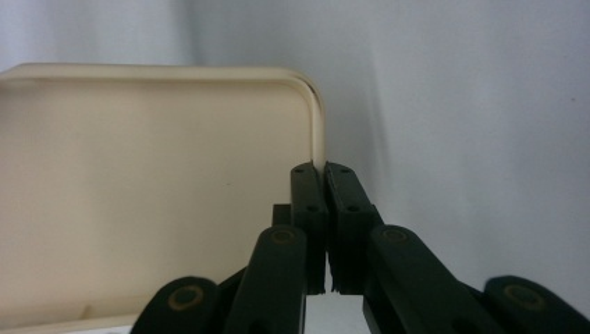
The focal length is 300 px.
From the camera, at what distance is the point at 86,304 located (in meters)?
0.117

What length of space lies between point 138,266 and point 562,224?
0.546ft

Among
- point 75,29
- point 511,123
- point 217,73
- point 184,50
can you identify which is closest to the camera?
point 217,73

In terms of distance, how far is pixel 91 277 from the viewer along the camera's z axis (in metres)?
0.115

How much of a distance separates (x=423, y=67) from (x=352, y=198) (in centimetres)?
8.6

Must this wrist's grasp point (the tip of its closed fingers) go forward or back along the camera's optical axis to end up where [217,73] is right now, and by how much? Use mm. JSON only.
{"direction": "back", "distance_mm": 21}

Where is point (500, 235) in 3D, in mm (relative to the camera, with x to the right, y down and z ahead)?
(87, 29, 127)

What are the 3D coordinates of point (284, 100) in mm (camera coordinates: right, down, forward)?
(-3, -21, 98)

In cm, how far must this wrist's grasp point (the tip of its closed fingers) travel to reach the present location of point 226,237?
3.9

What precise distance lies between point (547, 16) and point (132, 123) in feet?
0.513

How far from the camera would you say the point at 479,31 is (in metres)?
0.122

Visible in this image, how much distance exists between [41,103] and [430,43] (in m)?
0.150

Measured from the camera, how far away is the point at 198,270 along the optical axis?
0.116 metres

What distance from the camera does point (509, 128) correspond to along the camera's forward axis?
0.122 metres

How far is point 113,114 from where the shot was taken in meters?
0.100

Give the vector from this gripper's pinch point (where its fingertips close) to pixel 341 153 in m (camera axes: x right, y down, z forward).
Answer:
(0.014, -0.014, 0.035)

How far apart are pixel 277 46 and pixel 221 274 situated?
0.113 m

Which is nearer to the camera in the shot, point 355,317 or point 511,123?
point 511,123

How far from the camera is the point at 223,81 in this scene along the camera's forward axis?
9.5 cm

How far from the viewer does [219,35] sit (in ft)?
0.549

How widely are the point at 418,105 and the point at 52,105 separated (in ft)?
0.460

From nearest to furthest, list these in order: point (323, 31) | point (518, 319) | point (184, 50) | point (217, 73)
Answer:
point (518, 319) → point (217, 73) → point (323, 31) → point (184, 50)

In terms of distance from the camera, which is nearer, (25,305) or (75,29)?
(25,305)

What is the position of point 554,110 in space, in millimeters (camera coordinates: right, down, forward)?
(100, -22, 116)

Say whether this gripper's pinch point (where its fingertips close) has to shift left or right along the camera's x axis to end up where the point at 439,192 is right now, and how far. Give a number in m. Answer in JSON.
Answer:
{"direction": "right", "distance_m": 0.055}

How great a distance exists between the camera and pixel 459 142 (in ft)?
0.424
